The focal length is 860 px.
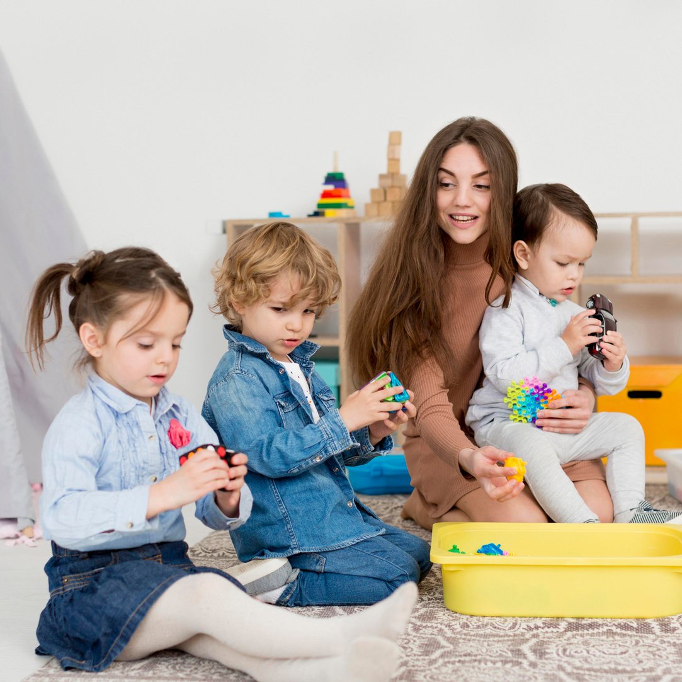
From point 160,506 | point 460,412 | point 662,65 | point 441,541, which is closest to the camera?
point 160,506

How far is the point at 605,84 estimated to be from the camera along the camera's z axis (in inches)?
120

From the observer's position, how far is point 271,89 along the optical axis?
3248 mm

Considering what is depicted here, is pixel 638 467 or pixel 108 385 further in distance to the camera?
pixel 638 467

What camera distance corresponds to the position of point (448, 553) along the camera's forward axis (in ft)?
4.53

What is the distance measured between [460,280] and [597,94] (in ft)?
5.11

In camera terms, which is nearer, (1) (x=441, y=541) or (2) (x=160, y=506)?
(2) (x=160, y=506)

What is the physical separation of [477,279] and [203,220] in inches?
68.4

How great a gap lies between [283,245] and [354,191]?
1823 mm

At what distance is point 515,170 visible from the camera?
1.79 meters

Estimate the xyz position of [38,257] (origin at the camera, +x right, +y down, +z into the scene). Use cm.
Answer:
(-89, -25, 255)

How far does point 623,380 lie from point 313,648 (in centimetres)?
101

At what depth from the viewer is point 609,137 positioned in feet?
10.0

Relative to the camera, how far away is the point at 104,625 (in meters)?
1.19

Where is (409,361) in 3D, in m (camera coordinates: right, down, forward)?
(0.14, 0.04, 1.78)

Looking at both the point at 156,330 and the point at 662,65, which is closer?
the point at 156,330

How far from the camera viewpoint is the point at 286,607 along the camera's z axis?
1467 mm

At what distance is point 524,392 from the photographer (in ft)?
5.63

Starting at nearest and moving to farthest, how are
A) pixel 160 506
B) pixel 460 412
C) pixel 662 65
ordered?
1. pixel 160 506
2. pixel 460 412
3. pixel 662 65

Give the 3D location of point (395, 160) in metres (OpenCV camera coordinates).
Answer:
(0.19, -0.62, 2.95)

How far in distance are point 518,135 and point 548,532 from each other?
194 cm

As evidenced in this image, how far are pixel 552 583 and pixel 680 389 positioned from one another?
1.37 metres

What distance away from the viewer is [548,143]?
10.2 feet
